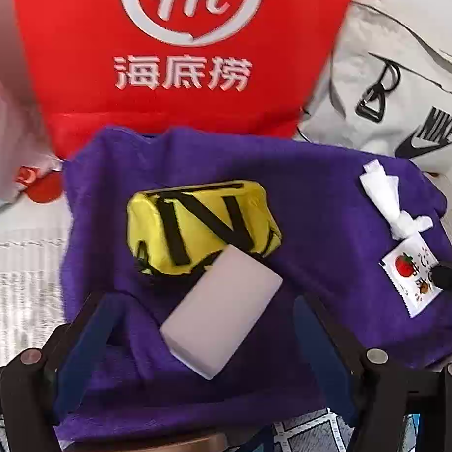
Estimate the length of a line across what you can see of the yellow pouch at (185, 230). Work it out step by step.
Actual size ≈ 10.6 cm
Edge pixels: (127, 237), (274, 220)
Size in the image = √((274 − 127)² + (237 − 220)²) = 148 px
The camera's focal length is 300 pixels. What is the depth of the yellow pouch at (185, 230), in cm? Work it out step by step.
Depth = focal length × actual size ÷ size in the image = 300 × 10.6 ÷ 148 = 21.5 cm
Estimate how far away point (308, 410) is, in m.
0.14
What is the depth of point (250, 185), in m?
0.24
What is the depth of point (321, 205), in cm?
26.0
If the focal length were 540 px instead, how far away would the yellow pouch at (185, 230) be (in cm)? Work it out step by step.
Depth = focal length × actual size ÷ size in the image = 540 × 10.6 ÷ 148 = 38.7 cm
